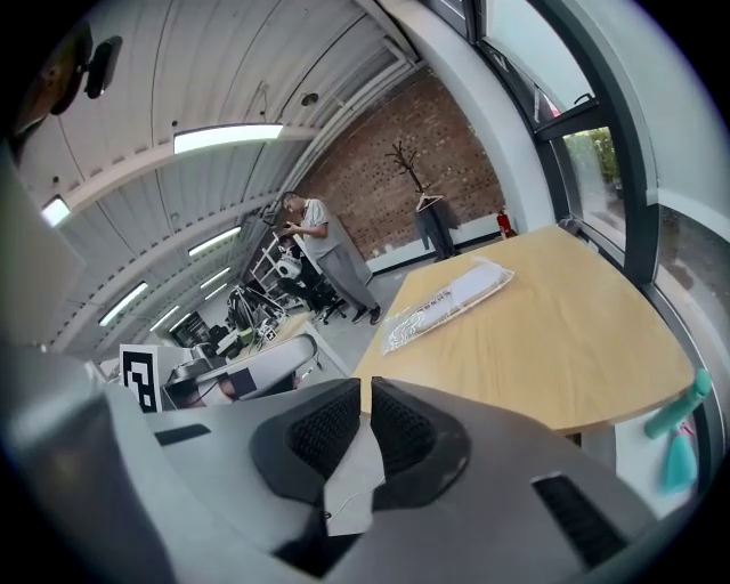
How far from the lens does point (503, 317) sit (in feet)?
0.935

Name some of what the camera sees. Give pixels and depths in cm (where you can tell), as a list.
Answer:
- bag (444, 298): 41.0 cm
- person (325, 258): 172.9 cm
- table (559, 342)

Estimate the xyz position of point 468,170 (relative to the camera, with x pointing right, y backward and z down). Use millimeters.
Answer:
(1341, -1790, -1649)

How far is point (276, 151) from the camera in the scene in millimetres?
2198

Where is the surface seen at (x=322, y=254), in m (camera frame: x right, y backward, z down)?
(-0.452, -1.700, -0.411)

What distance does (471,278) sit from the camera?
39.7cm

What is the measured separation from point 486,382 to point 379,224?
3.086 meters

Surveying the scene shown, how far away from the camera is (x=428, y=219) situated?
2215 mm

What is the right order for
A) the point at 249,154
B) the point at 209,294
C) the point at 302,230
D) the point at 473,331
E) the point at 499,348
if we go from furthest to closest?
the point at 209,294
the point at 249,154
the point at 302,230
the point at 473,331
the point at 499,348

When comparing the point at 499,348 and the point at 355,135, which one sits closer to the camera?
the point at 499,348

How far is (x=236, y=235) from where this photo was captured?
394.2cm

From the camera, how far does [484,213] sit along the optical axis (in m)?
2.008

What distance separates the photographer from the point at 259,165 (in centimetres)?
225.4

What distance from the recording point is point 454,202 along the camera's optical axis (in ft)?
7.007

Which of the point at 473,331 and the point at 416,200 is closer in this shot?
the point at 473,331

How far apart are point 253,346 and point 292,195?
1.463m

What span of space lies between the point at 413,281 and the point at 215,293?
20.649 feet

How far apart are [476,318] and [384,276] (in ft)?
9.920
